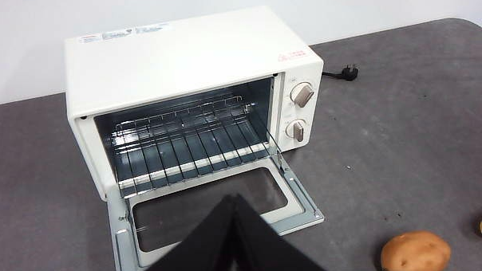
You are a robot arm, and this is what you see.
If the gripper moves right in the camera's view, relative to the brown potato is it heading away from it or toward it?
=> toward it
Seen from the wrist camera, if a straight sideways move brings the gripper against the brown potato, which side of the brown potato, right or left, gets touched?
=> left
